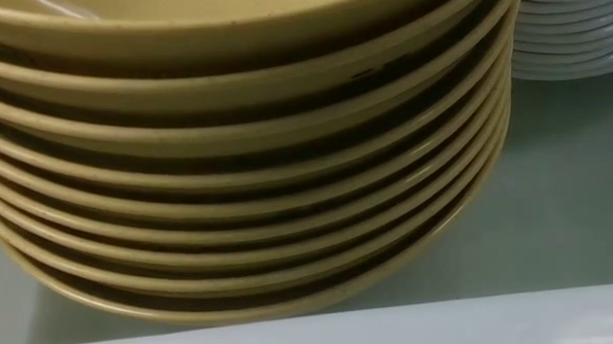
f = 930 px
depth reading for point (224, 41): 0.237 m
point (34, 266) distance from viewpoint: 0.334 m
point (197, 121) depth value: 0.262 m
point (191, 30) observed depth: 0.233 m
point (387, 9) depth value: 0.250 m
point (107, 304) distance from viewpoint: 0.325 m
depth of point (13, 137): 0.283 m
